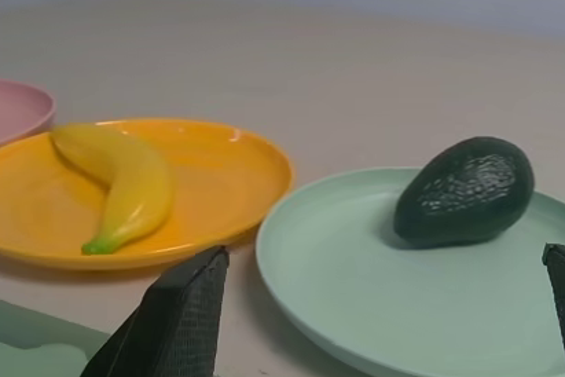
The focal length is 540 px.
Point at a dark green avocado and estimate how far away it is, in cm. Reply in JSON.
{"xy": [469, 194], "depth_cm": 27.5}
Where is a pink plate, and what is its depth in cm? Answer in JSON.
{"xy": [6, 109], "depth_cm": 44.0}
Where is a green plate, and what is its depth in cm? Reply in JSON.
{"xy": [457, 322], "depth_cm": 25.1}
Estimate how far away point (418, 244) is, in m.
0.291
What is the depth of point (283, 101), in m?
0.503
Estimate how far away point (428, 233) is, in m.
0.278
